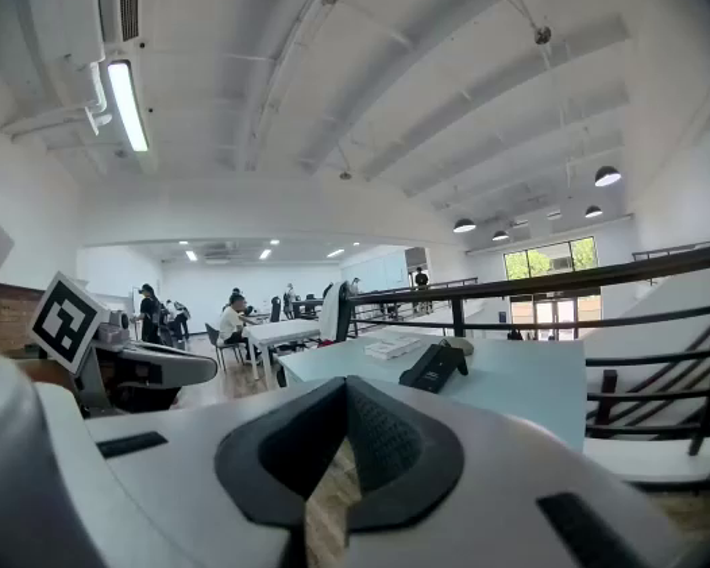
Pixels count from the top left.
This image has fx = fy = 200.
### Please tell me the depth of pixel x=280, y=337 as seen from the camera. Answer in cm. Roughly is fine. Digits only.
175

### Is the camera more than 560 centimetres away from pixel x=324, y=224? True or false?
false

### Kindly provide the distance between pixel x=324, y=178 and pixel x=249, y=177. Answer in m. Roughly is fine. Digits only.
1.57

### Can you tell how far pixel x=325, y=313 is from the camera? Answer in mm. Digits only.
1770

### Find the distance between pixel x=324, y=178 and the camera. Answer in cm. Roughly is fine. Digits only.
406

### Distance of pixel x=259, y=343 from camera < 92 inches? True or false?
true

